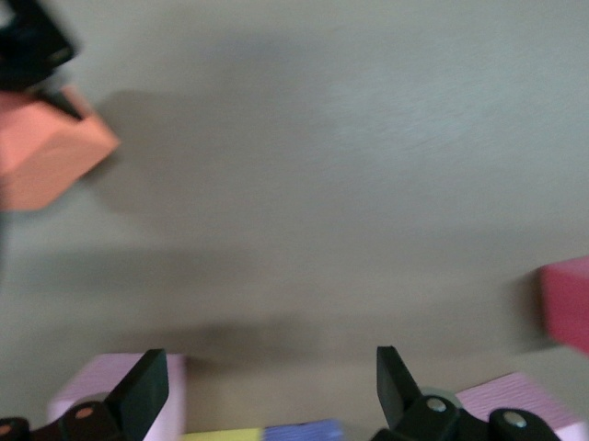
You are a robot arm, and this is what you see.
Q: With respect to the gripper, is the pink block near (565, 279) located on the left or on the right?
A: right
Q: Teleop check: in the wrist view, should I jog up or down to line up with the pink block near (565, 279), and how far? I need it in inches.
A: up by 0.3 in
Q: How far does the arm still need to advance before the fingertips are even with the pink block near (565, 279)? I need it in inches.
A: 3.6 in
